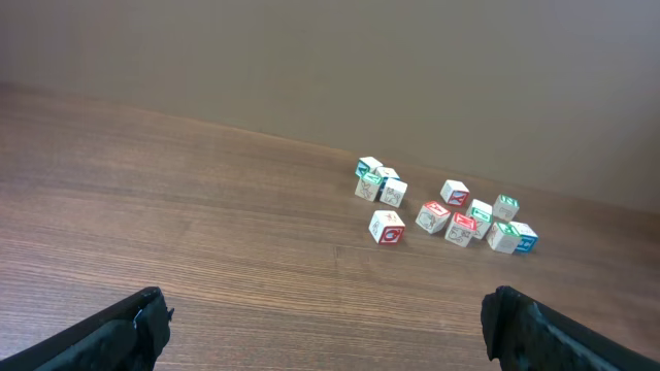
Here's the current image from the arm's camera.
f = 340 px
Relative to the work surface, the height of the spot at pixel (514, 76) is 20 centimetres.
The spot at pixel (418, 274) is 0 centimetres above the work surface.
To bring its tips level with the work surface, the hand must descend 17 centimetres.
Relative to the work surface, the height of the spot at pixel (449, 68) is 19 centimetres.
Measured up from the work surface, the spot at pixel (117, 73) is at 5 centimetres.
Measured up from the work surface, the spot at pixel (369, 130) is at 5 centimetres.
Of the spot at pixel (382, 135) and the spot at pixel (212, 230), the spot at pixel (212, 230) is lower.
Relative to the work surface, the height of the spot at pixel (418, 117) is 9 centimetres.
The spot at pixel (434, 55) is 20 centimetres above the work surface.
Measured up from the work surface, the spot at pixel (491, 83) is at 18 centimetres.
